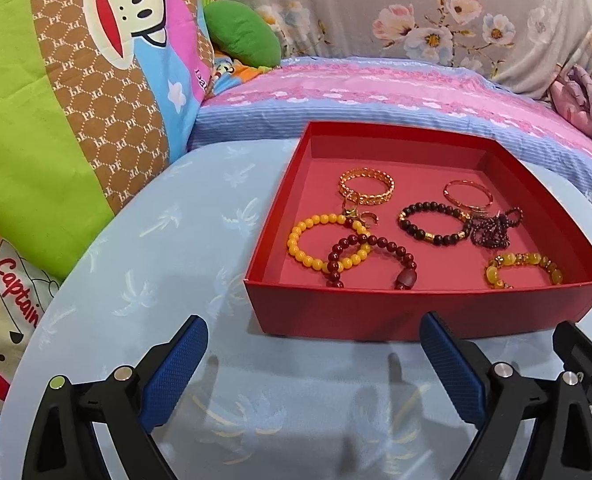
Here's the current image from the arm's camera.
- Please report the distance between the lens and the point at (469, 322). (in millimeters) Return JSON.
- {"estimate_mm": 120}
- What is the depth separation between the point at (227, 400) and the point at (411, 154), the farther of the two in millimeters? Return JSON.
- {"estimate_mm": 172}
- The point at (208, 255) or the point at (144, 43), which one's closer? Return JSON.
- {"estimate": "point at (208, 255)"}
